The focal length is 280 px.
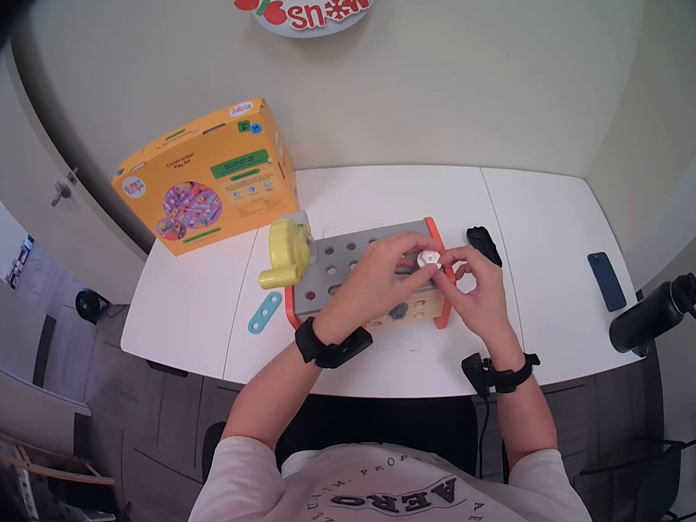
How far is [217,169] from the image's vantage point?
530mm

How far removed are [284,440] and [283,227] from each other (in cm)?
50.3

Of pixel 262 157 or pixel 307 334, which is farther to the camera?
pixel 262 157

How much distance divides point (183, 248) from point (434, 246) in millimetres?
665

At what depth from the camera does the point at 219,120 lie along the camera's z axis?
45.3 centimetres

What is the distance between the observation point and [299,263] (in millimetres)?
311

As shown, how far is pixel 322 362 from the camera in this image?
1.053 ft

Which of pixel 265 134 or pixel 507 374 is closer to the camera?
pixel 507 374

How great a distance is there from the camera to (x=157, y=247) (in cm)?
72.6

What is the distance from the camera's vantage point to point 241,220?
26.21 inches

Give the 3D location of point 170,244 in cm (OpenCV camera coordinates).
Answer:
(-49.3, -4.7, 65.9)

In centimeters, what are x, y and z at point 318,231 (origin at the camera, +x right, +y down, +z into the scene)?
(-7.0, -7.1, 66.4)

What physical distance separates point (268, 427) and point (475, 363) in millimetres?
303

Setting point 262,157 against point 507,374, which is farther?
point 262,157

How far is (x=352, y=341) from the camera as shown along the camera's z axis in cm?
34.9

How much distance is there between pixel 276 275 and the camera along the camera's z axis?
26.0cm

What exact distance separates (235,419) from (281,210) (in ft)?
1.60

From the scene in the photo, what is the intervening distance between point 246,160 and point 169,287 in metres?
0.39

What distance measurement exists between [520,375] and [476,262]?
170 millimetres

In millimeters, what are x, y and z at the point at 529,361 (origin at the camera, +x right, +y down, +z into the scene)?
(251, 142, 311)

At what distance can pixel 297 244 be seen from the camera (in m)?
0.32
